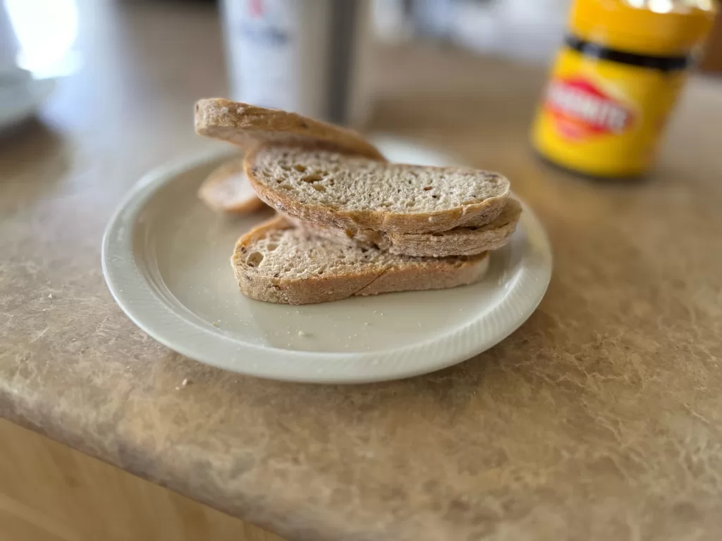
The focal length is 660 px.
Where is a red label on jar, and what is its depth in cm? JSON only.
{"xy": [584, 109], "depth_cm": 35.1}
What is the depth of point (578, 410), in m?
0.231
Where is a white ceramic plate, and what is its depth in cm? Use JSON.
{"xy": [301, 337], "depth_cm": 24.1}
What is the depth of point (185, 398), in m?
0.226
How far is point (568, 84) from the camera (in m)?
0.353
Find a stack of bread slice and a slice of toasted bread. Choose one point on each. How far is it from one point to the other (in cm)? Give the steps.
Stack of bread slice: at (348, 211), depth ~ 26.1 cm
Slice of toasted bread: at (371, 189), depth ~ 27.9 cm
Difference across the image ~ 1.4 cm
Depth difference = 27.9 - 26.1 = 1.8 cm
Distance = sqrt(difference across the image**2 + depth difference**2) = sqrt(1.4**2 + 1.8**2) = 2.3 cm
